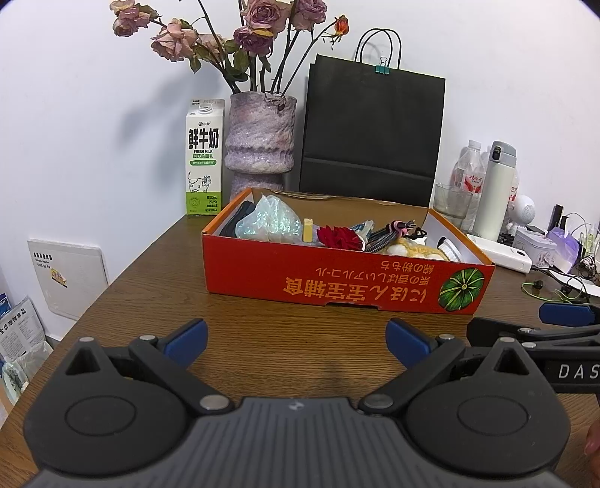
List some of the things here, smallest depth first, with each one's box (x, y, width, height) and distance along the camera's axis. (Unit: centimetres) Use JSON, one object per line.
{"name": "iridescent plastic bag", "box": [236, 195, 66, 49], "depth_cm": 27.2}
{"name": "red cardboard box", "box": [202, 188, 293, 126], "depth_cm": 27.9}
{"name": "dark red scrunchie", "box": [317, 226, 46, 25], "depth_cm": 28.6}
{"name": "dried pink rose", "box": [151, 18, 47, 44], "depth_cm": 29.7}
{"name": "dried pink rose", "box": [241, 0, 50, 36], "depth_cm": 30.0}
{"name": "dried pink rose", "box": [292, 0, 35, 31], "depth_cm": 31.7}
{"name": "dried pink rose", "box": [234, 26, 39, 29], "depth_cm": 33.3}
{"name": "dried pink rose", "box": [197, 33, 28, 29], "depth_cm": 39.5}
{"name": "purple ceramic vase", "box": [224, 92, 73, 106], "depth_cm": 45.4}
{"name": "white thermos bottle", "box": [473, 141, 44, 101], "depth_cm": 45.9}
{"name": "milk carton", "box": [185, 99, 40, 116], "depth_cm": 46.3}
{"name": "black paper bag", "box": [300, 55, 145, 151], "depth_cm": 46.7}
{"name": "clear drinking glass", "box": [434, 184, 39, 45], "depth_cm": 50.3}
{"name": "clear plastic bottle", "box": [450, 140, 36, 92], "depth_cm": 53.9}
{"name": "small white fan", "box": [507, 195, 29, 41], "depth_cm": 55.2}
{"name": "white router box", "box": [28, 239, 80, 81], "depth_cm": 72.7}

